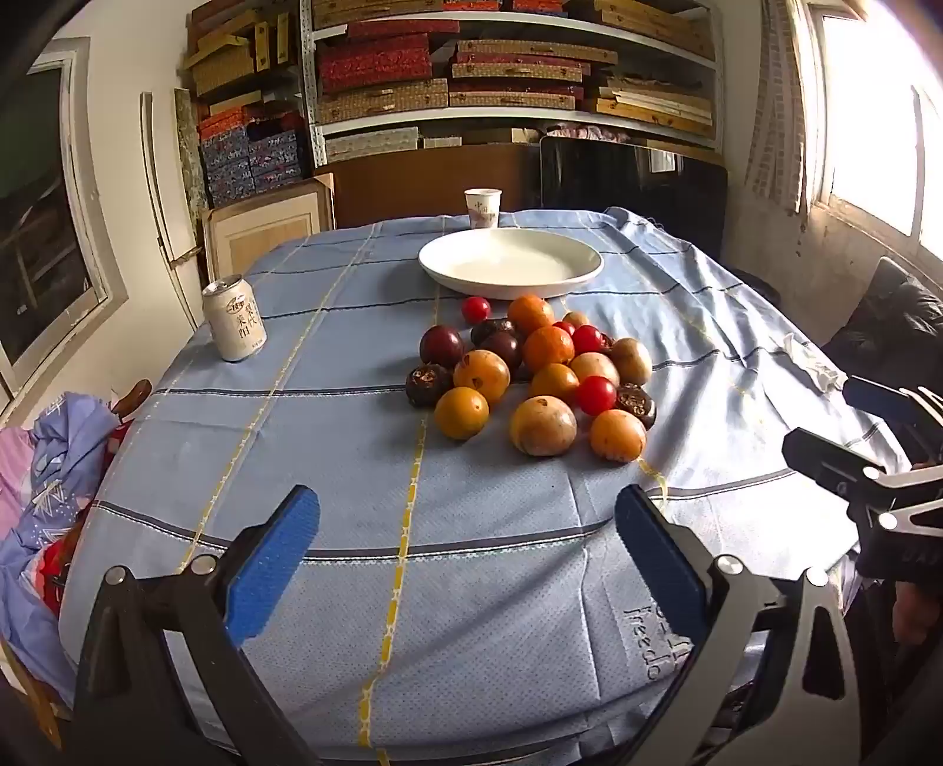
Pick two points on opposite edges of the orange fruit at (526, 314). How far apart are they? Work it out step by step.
Physical size ~ 4.2 cm
Edges: (511, 322), (549, 304)
Apparent size = sqrt((549 - 511)**2 + (322 - 304)**2) = 42 px
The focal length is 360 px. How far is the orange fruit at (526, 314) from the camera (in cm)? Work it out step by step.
Distance = focal length * physical size / apparent size = 360 * 4.2 / 42 = 36.0 cm
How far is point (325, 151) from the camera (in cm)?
122.6
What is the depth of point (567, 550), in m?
0.177
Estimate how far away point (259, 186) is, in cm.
129.0
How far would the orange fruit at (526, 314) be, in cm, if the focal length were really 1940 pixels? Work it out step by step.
Distance = focal length * physical size / apparent size = 1940 * 4.2 / 42 = 194.0 cm
